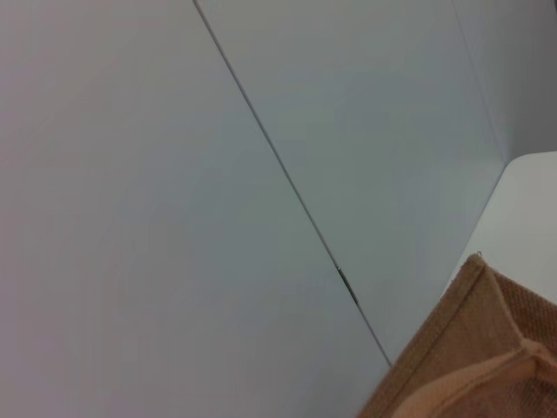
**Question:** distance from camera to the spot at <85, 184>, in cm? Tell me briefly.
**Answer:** The depth of the spot at <85, 184> is 32.5 cm.

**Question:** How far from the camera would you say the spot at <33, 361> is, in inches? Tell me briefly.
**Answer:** Measured from the camera, the spot at <33, 361> is 11.9 in away.

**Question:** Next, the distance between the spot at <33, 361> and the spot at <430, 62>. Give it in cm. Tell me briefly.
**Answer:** distance from the spot at <33, 361> to the spot at <430, 62> is roughly 53.2 cm

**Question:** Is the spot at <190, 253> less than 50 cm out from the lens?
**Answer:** yes

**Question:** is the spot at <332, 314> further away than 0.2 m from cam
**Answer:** yes

